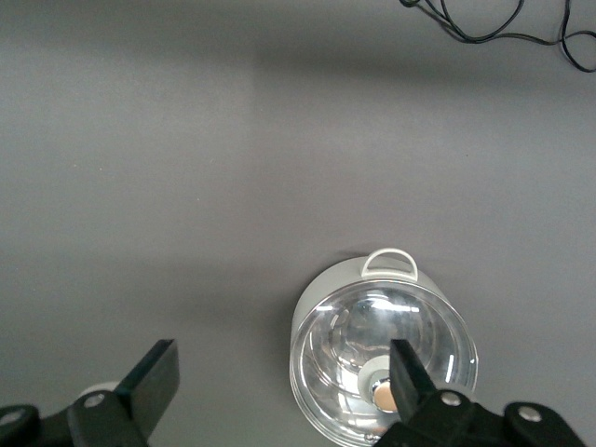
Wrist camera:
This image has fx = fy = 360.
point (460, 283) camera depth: 22.7 in.
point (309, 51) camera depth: 21.2 in.
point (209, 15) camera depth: 21.1 in.
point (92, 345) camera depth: 24.2 in.
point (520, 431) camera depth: 3.5 in.
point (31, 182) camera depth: 22.8 in.
